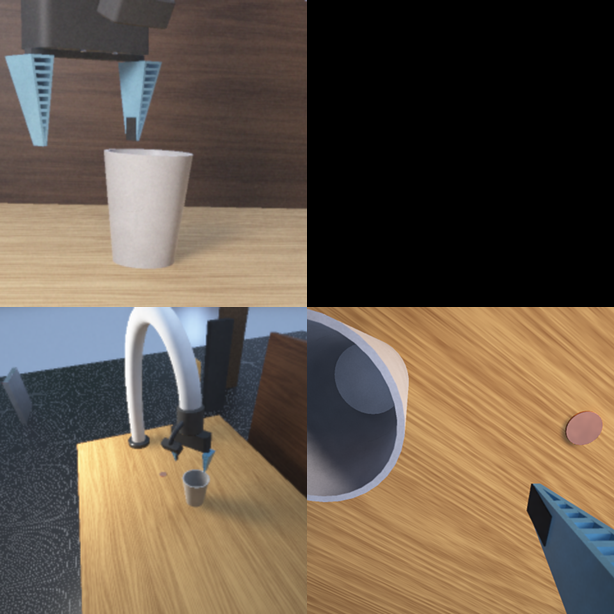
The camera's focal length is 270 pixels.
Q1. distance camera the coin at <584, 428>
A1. 20.4 cm

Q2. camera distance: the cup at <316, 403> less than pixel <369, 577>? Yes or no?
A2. yes

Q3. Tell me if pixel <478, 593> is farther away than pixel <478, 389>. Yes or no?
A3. yes

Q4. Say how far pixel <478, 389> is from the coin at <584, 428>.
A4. 8.3 cm

